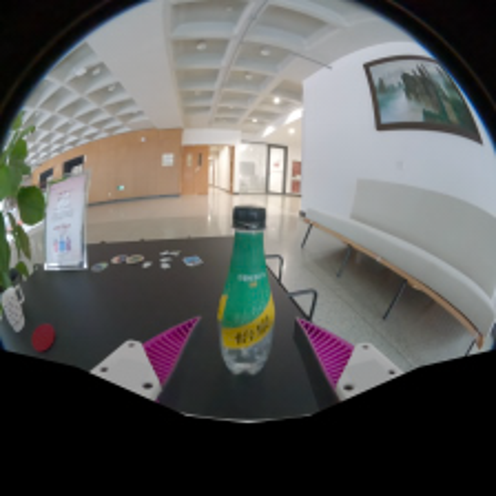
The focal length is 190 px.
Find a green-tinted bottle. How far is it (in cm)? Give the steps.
Location: (246, 313)
Opposite edges: (224, 290), (269, 290)
Apparent size = 269 − 224 = 45 px
Actual size ≈ 4.3 cm
Depth = focal length × actual size / apparent size = 190 × 4.3 / 45 = 18.2 cm
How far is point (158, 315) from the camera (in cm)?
32.3
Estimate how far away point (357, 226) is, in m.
1.18
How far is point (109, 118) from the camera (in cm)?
383.8
